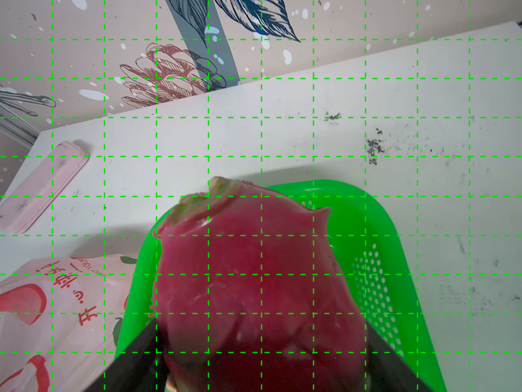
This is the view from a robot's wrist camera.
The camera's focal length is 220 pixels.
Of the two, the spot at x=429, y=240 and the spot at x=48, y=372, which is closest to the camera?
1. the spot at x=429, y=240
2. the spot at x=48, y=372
2
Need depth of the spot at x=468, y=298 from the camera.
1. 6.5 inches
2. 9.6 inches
2
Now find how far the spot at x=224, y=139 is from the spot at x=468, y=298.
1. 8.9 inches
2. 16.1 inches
2
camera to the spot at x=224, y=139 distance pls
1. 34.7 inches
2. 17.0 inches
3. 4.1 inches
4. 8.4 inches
2
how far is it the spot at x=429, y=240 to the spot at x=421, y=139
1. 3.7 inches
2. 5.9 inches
2
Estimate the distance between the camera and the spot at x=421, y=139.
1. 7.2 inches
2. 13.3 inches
2
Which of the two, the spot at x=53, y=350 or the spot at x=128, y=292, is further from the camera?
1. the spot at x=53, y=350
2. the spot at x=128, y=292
2
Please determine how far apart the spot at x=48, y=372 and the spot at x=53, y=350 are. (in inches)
0.6 inches
